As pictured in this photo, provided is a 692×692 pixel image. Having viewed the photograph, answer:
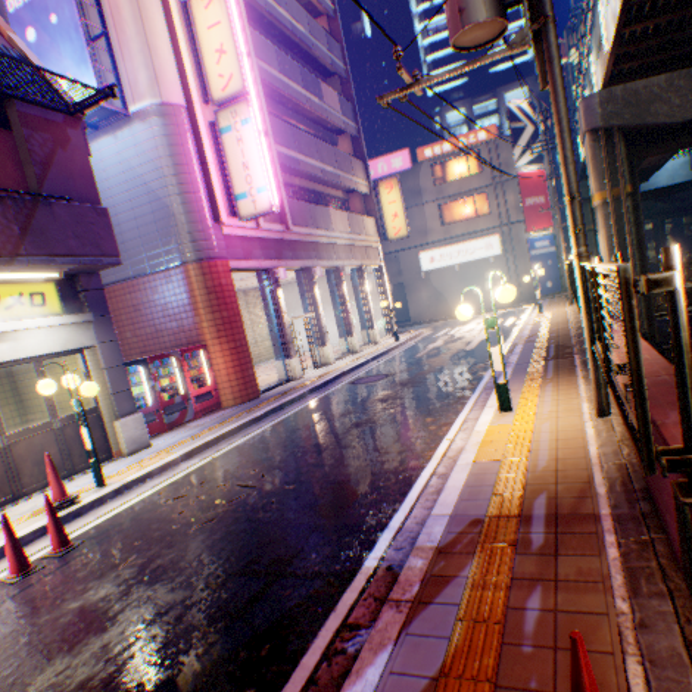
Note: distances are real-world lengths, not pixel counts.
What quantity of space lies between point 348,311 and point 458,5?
1686 cm

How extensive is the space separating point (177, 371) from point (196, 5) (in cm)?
1107

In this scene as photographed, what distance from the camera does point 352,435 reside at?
9468 mm

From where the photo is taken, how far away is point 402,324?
1468 inches

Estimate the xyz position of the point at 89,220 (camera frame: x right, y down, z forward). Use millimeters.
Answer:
(-5207, -2547, 10076)

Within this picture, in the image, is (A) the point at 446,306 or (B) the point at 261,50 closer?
(B) the point at 261,50

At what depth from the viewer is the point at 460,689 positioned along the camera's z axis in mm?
2682

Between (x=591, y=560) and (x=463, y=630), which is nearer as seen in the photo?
(x=463, y=630)

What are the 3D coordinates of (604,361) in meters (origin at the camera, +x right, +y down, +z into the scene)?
(2.51, 0.15, 4.41)

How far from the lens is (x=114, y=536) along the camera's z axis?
6906mm

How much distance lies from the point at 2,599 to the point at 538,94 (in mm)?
66109

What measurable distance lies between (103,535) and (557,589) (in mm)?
6398

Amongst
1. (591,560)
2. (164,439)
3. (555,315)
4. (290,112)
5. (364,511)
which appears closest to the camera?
(591,560)

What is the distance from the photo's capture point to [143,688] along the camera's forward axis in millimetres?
3651

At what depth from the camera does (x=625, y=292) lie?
2414 mm

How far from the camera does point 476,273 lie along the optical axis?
35.4 meters

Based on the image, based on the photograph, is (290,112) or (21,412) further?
(290,112)

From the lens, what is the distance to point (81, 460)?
10.2 metres

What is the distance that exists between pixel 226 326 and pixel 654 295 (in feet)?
69.4

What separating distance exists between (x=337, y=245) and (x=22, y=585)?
1895 cm

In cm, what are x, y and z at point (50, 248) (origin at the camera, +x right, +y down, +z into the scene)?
(-549, -181, 926)

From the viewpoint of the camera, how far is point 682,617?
2744mm

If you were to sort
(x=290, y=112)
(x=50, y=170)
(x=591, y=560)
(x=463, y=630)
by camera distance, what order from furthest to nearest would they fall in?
1. (x=290, y=112)
2. (x=50, y=170)
3. (x=591, y=560)
4. (x=463, y=630)
